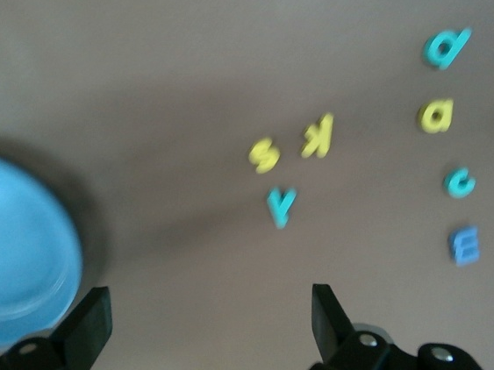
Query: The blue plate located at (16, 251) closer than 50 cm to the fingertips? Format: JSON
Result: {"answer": true}
